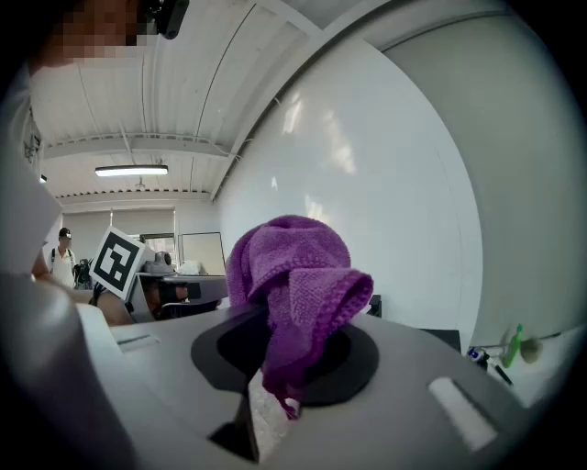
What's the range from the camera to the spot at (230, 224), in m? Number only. 2.53
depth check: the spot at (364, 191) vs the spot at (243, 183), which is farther spot at (243, 183)
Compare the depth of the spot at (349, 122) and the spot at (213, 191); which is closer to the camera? spot at (349, 122)
